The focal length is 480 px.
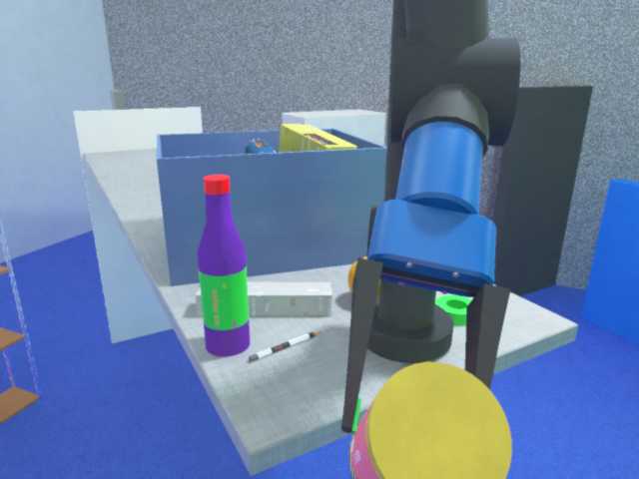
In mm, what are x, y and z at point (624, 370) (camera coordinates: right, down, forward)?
(1400, 602, 2186)

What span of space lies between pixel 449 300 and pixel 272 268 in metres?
0.32

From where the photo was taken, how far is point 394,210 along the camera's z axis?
36.7 cm

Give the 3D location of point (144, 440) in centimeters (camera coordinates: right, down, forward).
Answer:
(-64.9, 74.5, 176.4)

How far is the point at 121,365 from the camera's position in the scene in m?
2.20

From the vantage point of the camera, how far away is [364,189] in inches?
34.30

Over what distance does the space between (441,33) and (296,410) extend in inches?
16.06

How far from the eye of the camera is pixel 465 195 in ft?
1.20

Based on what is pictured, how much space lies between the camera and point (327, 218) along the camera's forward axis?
86.8 cm

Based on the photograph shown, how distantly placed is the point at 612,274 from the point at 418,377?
2640mm

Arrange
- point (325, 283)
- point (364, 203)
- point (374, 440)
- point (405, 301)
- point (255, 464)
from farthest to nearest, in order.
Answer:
1. point (364, 203)
2. point (325, 283)
3. point (405, 301)
4. point (255, 464)
5. point (374, 440)

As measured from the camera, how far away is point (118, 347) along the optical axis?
2345mm

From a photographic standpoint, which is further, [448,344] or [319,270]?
[319,270]

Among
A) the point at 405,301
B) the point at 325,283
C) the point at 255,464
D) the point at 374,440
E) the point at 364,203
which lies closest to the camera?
the point at 374,440

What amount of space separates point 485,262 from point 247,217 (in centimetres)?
53.6

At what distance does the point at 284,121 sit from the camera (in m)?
2.70

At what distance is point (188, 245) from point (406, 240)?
1.758 ft

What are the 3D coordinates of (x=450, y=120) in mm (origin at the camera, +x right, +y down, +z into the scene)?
(110, -100, 398)

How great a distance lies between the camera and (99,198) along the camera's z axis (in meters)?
2.15

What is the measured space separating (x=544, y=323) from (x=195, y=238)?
0.57 meters

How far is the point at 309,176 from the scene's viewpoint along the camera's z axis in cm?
83.0

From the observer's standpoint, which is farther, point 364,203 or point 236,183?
point 364,203

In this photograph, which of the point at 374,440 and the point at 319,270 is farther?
the point at 319,270
